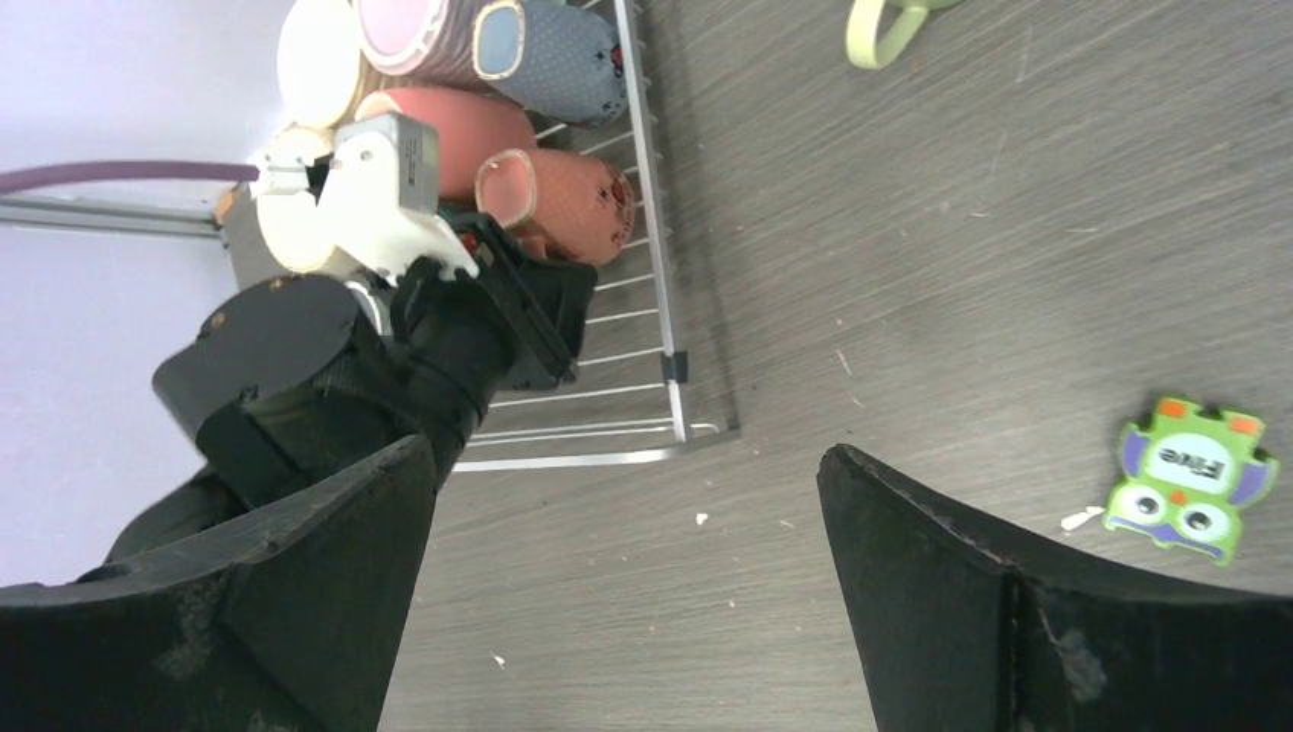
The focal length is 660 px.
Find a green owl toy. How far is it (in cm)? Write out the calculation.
Position in the image: (1200, 471)
Edges: (1170, 546), (1211, 415)
Size in pixels = √((1211 - 1170)² + (546 - 415)²) = 137 px
Actual size ≈ 6.3 cm
Depth = focal length · actual size / size in pixels = 660 · 6.3 / 137 = 30.4 cm
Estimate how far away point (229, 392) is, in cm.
20.4
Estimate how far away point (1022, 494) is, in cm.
35.4
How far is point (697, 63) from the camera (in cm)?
44.3
